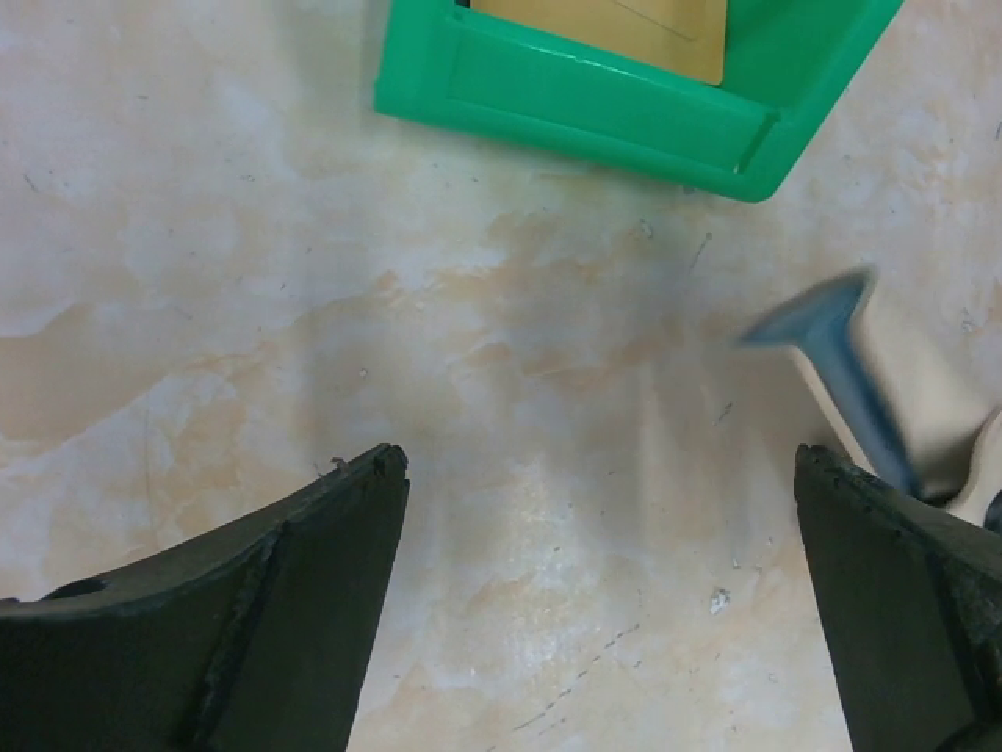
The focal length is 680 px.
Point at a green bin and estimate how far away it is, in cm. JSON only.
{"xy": [487, 77], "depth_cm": 16.1}
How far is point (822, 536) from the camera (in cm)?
13.0
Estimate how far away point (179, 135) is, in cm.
16.5
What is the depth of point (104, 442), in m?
0.156
